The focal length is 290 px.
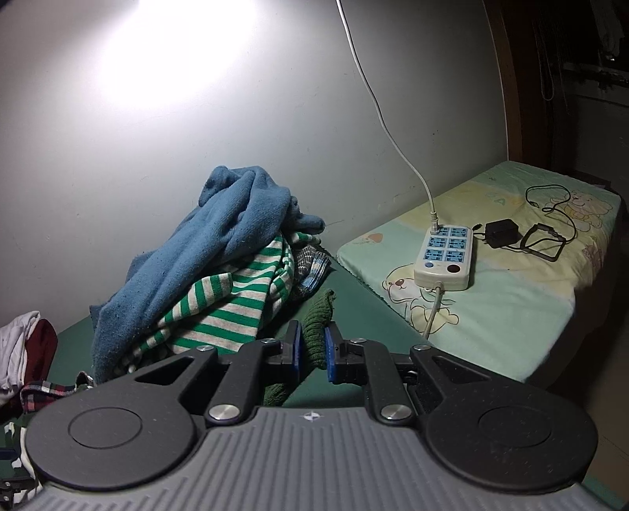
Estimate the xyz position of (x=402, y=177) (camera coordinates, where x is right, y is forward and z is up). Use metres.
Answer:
(0.223, 0.687, 0.194)

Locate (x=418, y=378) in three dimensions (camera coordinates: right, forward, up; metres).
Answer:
(0.031, 0.077, -0.036)

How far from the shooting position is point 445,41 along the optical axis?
0.60 m

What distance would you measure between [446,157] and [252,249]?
669 mm

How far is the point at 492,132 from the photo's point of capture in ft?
2.66

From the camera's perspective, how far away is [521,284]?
1.307 feet

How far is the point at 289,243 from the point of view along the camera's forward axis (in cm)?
37.3

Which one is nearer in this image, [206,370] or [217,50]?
[206,370]

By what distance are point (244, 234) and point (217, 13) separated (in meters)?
0.43

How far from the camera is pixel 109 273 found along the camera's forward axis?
0.46m

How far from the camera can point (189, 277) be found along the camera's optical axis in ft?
0.89

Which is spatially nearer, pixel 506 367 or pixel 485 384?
pixel 485 384

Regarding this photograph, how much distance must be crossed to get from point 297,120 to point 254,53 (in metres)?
0.16

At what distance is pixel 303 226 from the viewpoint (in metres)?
0.40

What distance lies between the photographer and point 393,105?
0.60 meters

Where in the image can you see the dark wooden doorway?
[550, 98]

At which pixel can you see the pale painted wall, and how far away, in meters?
(169, 51), 0.368 meters

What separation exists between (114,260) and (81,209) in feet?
0.39

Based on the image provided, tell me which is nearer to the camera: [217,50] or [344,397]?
[344,397]
